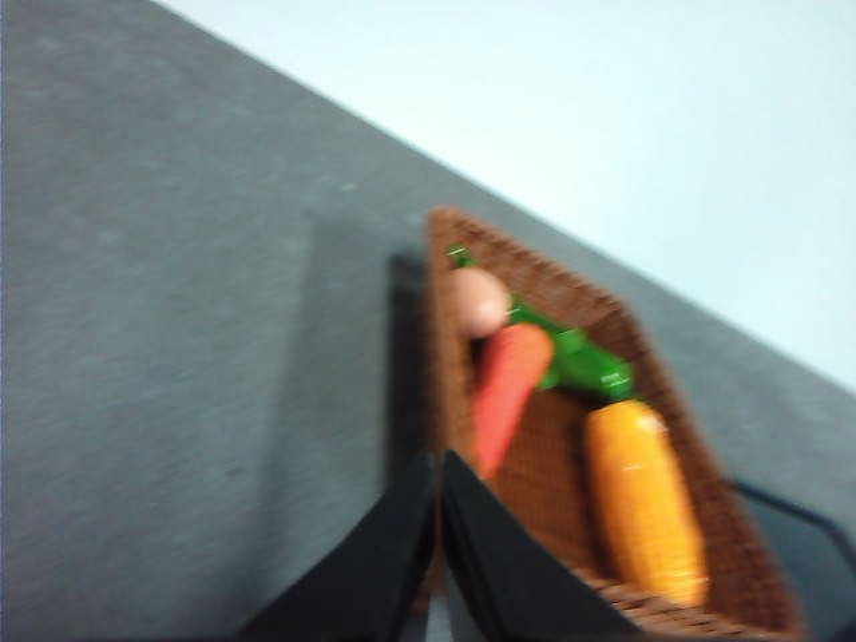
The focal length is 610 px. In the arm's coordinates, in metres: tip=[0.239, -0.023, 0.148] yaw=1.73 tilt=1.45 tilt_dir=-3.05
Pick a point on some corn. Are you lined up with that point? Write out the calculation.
Corn: pixel (645, 499)
Where the gripper would land, going straight down: below the picture
Gap right in the picture ≈ 0.163 m
Gap up in the picture ≈ 0.139 m
Picture right, in the arm's axes = (cos(yaw), sin(yaw)) = (cos(1.73), sin(1.73)) = (-0.159, 0.987)
Picture up, in the arm's axes = (-sin(yaw), cos(yaw)) = (-0.987, -0.159)
Move = gap right · picture right + gap up · picture up = 0.163 · (-0.159, 0.987) + 0.139 · (-0.987, -0.159) = (-0.163, 0.139) m
Target = tip + move = (0.239, -0.023) + (-0.163, 0.139) = (0.076, 0.116) m
Distance to move = √((-0.163)² + 0.139²) = 0.214 m
Lined up (within 0.02 m)? 0.214 ≥ 0.02, so no
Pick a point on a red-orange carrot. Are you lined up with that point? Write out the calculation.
Red-orange carrot: pixel (506, 395)
Where the gripper would land, going straight down: below the picture
Gap right in the picture ≈ 0.084 m
Gap up in the picture ≈ 0.179 m
Picture right, in the arm's axes = (cos(yaw), sin(yaw)) = (cos(1.73), sin(1.73)) = (-0.159, 0.987)
Picture up, in the arm's axes = (-sin(yaw), cos(yaw)) = (-0.987, -0.159)
Move = gap right · picture right + gap up · picture up = 0.084 · (-0.159, 0.987) + 0.179 · (-0.987, -0.159) = (-0.190, 0.054) m
Target = tip + move = (0.239, -0.023) + (-0.190, 0.054) = (0.049, 0.031) m
Distance to move = √((-0.190)² + 0.054²) = 0.198 m
Lined up (within 0.02 m)? 0.198 ≥ 0.02, so no
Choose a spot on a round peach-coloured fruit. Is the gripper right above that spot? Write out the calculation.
Round peach-coloured fruit: pixel (476, 302)
Where the gripper would land, going straight down: below the picture
Gap right in the picture ≈ 0.067 m
Gap up in the picture ≈ 0.262 m
Picture right, in the arm's axes = (cos(yaw), sin(yaw)) = (cos(1.73), sin(1.73)) = (-0.159, 0.987)
Picture up, in the arm's axes = (-sin(yaw), cos(yaw)) = (-0.987, -0.159)
Move = gap right · picture right + gap up · picture up = 0.067 · (-0.159, 0.987) + 0.262 · (-0.987, -0.159) = (-0.269, 0.024) m
Target = tip + move = (0.239, -0.023) + (-0.269, 0.024) = (-0.030, 0.001) m
Distance to move = √((-0.269)² + 0.024²) = 0.270 m
Lined up (within 0.02 m)? 0.270 ≥ 0.02, so no
